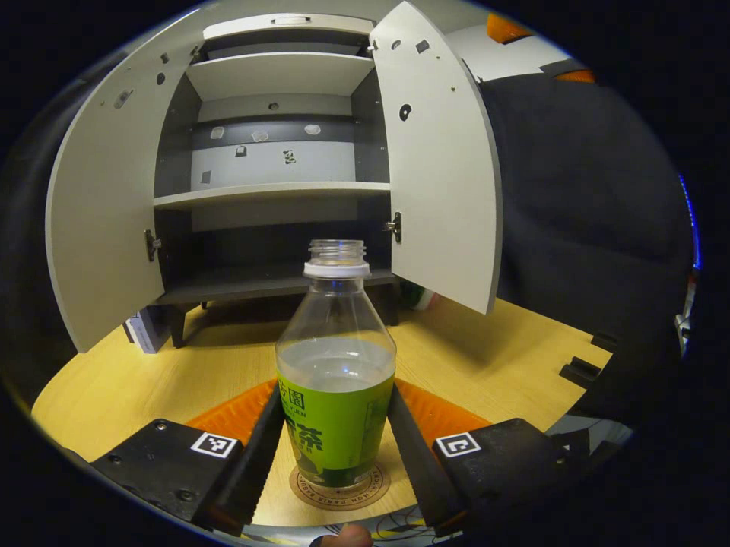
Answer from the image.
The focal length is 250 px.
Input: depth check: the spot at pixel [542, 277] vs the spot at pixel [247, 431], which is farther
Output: the spot at pixel [542, 277]
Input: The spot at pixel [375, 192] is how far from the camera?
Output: approx. 47.3 cm
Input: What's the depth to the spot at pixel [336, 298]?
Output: approx. 10.9 cm
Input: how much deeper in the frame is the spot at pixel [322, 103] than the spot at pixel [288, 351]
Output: approx. 50.1 cm
